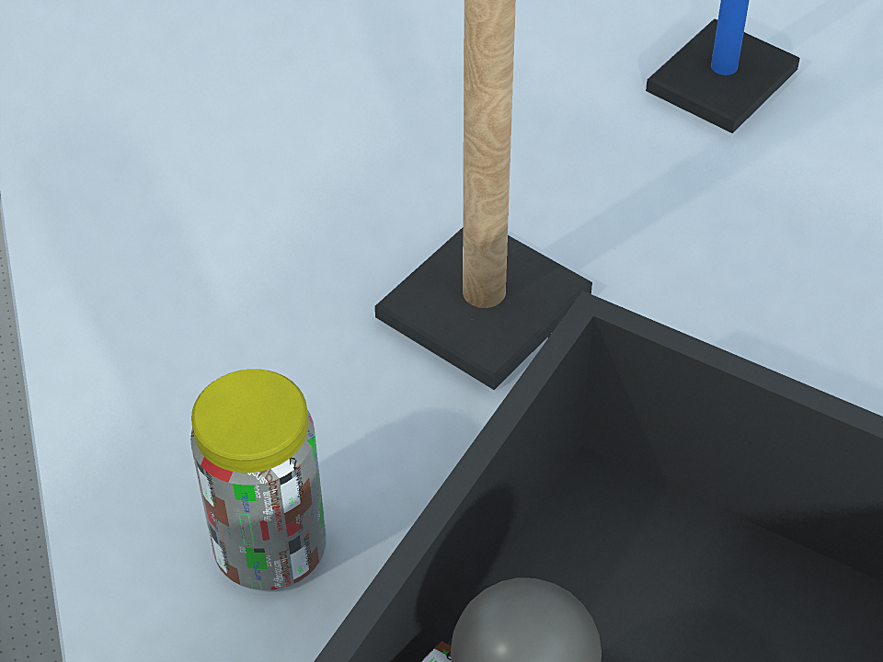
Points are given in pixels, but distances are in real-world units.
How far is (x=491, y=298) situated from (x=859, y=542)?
27.5 cm

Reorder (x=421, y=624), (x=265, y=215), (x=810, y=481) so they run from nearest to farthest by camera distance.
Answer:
(x=421, y=624) < (x=810, y=481) < (x=265, y=215)

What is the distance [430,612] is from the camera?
2.710 feet

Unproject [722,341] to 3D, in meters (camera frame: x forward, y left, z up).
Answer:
(1.023, -0.179, -0.007)

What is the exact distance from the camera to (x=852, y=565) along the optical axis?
0.906m

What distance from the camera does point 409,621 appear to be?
0.799 metres

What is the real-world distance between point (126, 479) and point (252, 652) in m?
0.144

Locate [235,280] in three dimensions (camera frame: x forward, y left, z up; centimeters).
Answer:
(106.1, 13.7, 3.3)

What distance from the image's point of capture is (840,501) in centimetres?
87.3

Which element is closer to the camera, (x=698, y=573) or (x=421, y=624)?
(x=421, y=624)

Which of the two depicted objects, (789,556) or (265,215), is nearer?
(789,556)

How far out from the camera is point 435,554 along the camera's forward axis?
31.25 inches

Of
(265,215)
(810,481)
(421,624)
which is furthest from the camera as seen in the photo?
(265,215)

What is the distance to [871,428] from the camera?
0.826m

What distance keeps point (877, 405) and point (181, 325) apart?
0.442 m

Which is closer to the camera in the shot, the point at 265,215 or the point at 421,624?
the point at 421,624

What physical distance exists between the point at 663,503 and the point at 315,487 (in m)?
0.213

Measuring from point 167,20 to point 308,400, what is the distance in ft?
1.307

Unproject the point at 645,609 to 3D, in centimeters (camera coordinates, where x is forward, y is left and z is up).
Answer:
(89.1, -11.3, -15.5)

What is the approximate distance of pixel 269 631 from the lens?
887 mm

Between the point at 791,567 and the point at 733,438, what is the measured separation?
87mm

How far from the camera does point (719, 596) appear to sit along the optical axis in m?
0.896

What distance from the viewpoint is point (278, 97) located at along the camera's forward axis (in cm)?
118.2
